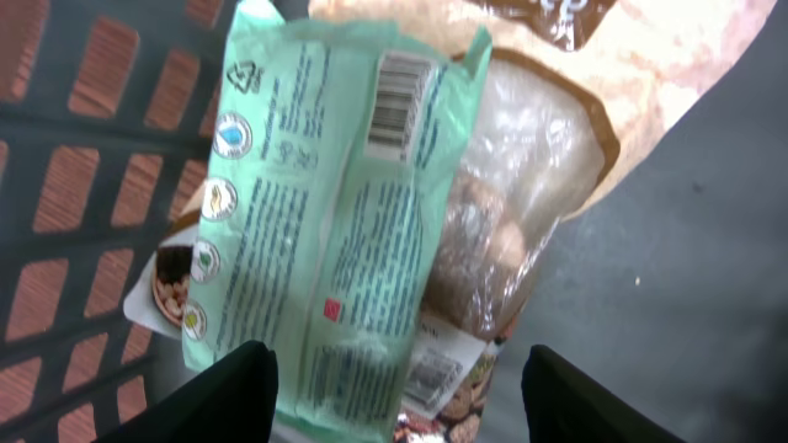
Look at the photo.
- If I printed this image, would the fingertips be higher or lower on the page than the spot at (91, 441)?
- In the image, the fingertips appear higher than the spot at (91, 441).
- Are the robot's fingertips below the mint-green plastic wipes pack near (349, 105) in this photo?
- Yes.
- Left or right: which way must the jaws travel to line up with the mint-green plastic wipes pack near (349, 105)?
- Looks like left.
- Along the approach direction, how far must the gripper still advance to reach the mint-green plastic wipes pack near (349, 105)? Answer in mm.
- 37 mm along the approach axis.
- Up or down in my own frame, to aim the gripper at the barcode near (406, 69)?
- Move the gripper up.
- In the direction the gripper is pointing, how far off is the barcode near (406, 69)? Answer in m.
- 0.037 m ahead.
